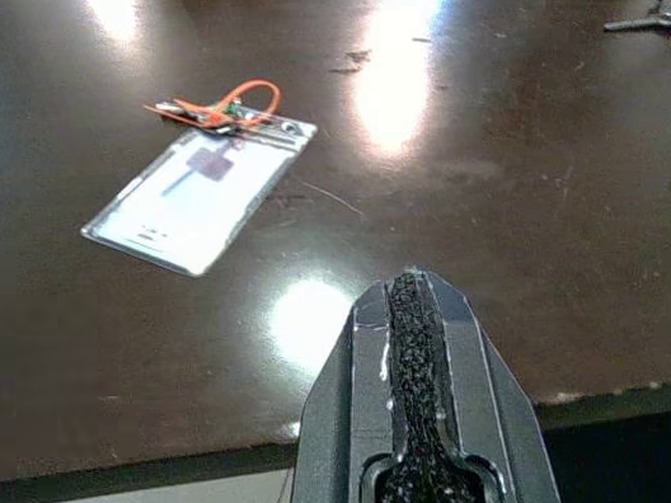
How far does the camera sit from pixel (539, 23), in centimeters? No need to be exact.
36 centimeters
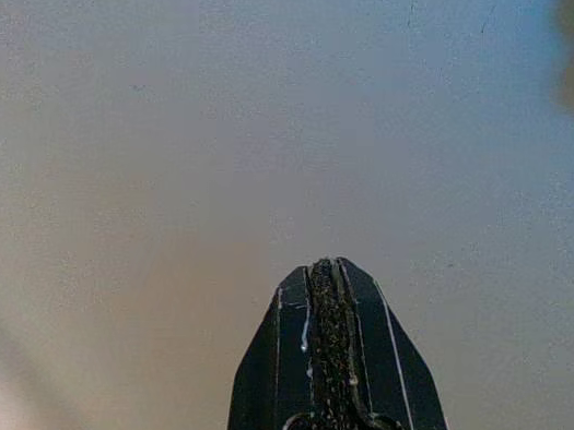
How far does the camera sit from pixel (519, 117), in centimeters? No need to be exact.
20 centimeters
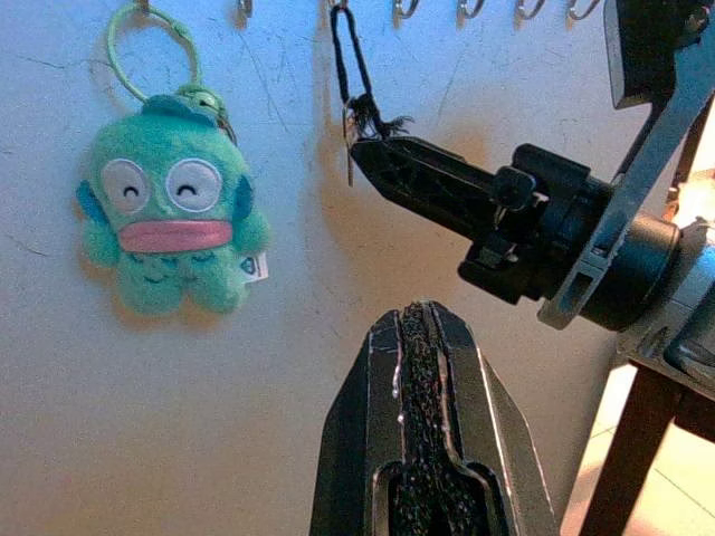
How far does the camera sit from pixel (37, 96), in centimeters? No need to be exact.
19 centimeters
